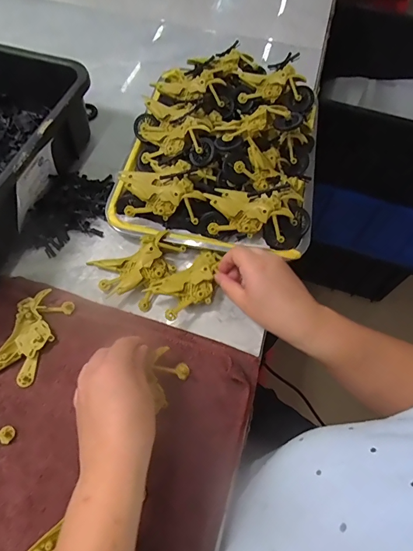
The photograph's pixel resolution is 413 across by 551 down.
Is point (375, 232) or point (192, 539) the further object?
point (375, 232)

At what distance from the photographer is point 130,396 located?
302mm

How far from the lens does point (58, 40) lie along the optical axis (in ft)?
2.513

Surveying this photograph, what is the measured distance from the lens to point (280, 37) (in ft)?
2.522

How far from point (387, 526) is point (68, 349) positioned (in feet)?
1.058

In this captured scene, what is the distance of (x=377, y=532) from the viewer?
0.212m

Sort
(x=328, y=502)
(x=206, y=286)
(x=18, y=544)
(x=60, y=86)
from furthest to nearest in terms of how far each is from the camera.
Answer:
(x=60, y=86) > (x=206, y=286) > (x=18, y=544) > (x=328, y=502)

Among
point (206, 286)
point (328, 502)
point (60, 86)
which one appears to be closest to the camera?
point (328, 502)

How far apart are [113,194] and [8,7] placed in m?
0.657

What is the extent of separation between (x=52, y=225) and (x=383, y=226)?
0.924 metres

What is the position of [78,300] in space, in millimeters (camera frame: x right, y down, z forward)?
(-147, 29, 434)

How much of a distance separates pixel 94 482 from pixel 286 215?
33.4 centimetres

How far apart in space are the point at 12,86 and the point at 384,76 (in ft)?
3.255

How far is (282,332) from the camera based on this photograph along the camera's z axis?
1.242 ft

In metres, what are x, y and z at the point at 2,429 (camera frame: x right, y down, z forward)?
(-0.194, 0.147, 0.358)

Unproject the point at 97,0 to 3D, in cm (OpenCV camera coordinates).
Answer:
(-25.2, -63.7, 87.4)

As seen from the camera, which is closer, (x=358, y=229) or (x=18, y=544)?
(x=18, y=544)

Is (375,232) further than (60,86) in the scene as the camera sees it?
Yes

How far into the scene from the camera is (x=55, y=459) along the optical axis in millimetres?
350

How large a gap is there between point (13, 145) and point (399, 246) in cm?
101.7

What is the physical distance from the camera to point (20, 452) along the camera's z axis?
1.159ft

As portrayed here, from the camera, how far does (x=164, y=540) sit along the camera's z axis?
31.7cm

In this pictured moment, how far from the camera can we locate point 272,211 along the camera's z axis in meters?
0.443
